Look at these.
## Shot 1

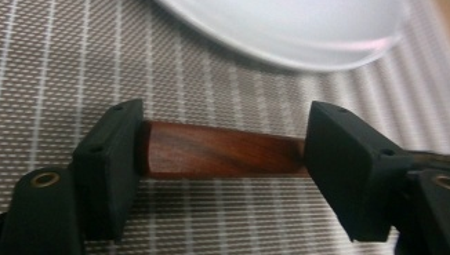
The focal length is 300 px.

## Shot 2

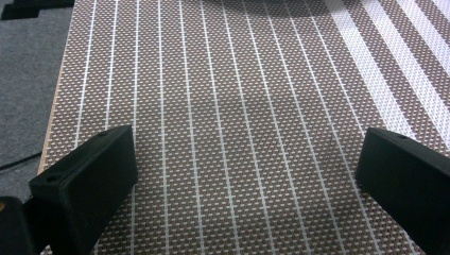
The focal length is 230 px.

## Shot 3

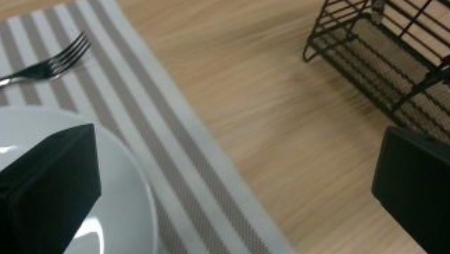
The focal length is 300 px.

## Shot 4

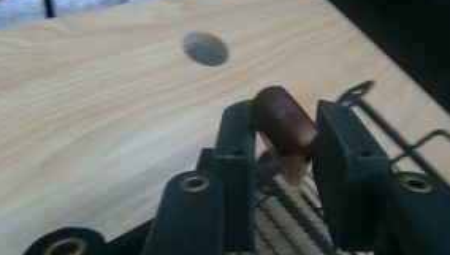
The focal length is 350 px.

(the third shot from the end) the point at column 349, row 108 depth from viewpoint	0.109 m
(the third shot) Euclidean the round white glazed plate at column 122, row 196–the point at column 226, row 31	0.198 m
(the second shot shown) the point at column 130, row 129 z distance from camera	0.083 m
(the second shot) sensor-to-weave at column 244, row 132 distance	0.103 m
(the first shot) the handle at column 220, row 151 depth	0.089 m
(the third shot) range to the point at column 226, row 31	0.312 m
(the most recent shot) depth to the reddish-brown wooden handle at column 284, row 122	0.089 m
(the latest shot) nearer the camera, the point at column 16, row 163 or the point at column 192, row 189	the point at column 192, row 189
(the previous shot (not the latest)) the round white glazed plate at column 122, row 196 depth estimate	0.197 m
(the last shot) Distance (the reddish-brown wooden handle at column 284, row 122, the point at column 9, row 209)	0.209 m
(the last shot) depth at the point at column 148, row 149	0.277 m
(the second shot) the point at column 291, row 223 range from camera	0.087 m
